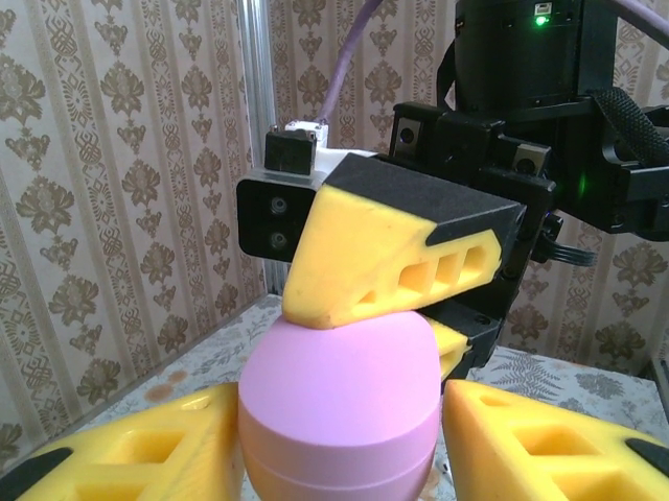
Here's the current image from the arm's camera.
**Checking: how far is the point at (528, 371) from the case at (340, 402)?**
approx. 65.3 cm

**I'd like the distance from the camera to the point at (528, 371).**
approx. 63.1 cm

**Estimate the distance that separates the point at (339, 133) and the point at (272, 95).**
approx. 16.1 cm

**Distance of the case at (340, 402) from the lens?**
approx. 7.2 cm

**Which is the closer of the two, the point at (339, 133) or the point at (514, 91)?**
the point at (514, 91)

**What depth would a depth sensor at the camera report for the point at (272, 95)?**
approx. 80.8 cm

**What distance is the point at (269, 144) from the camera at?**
approx. 18.7 cm

